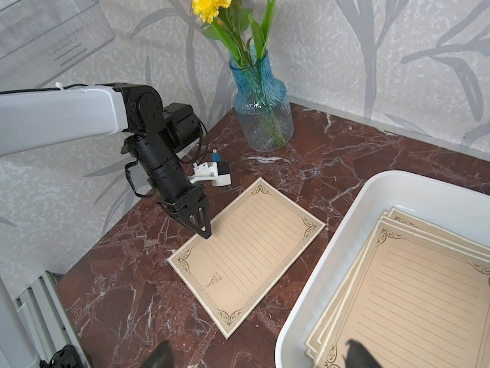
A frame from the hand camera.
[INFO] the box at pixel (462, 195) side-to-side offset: right 11.8 inches
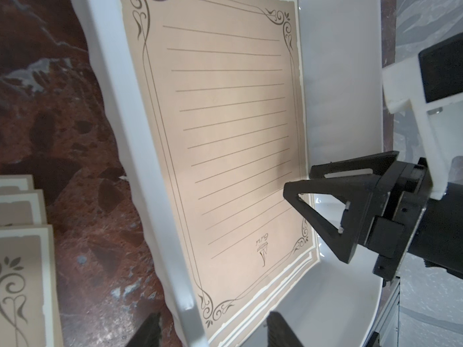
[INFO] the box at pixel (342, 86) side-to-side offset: right 5.1 inches
